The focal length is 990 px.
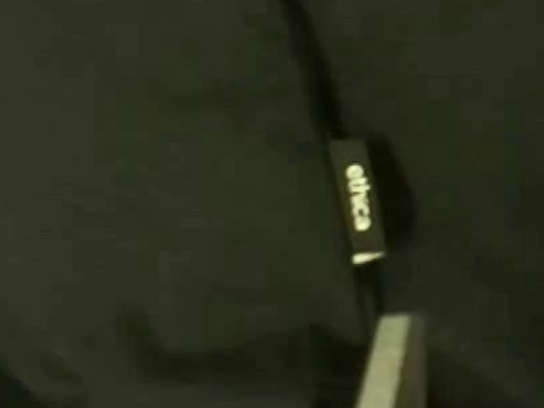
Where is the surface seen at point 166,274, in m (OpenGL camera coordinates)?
(-0.022, -0.016, -0.231)

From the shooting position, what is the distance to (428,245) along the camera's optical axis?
216 millimetres

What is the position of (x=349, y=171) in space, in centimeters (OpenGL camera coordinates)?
(1.7, 0.7, -21.7)

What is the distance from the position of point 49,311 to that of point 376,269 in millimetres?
75

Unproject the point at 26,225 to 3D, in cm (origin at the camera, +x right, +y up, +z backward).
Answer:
(-5.3, -0.5, -23.9)

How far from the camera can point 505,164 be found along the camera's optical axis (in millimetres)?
208

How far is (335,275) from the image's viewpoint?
22.0 cm

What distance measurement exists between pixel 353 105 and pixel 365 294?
1.63 inches

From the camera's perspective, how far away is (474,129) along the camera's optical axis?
209 millimetres

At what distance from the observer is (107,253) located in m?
0.234

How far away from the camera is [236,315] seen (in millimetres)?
227

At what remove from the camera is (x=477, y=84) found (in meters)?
0.208

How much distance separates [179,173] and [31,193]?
3.4cm

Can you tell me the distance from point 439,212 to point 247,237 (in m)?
0.043

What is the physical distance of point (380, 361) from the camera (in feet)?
0.462

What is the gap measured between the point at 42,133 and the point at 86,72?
0.017 m

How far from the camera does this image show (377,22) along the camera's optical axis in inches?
8.40
